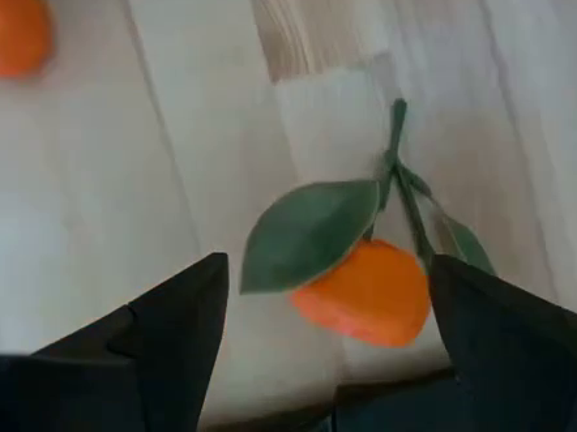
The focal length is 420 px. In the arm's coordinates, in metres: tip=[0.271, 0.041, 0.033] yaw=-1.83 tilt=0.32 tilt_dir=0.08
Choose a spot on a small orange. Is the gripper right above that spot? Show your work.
Small orange: at (366, 300)
Spot straight below the gripper: (333, 254)
Offset right in the image ≈ 0.010 m
Offset up in the image ≈ -0.014 m
Image right, in the arm's axes = (cos(yaw), sin(yaw)) = (cos(-1.83), sin(-1.83)) = (-0.256, -0.967)
Image up, in the arm's axes = (-sin(yaw), cos(yaw)) = (0.967, -0.256)
Move = offset right · image right + offset up · image up = 0.010 · (-0.256, -0.967) + (-0.014) · (0.967, -0.256) = (-0.016, -0.006) m
Target = tip + move = (0.271, 0.041) + (-0.016, -0.006) = (0.255, 0.035) m
Length of the move = √((-0.016)² + (-0.006)²) = 0.017 m
Lined up (within 0.02 m)? 0.017 < 0.02, so yes
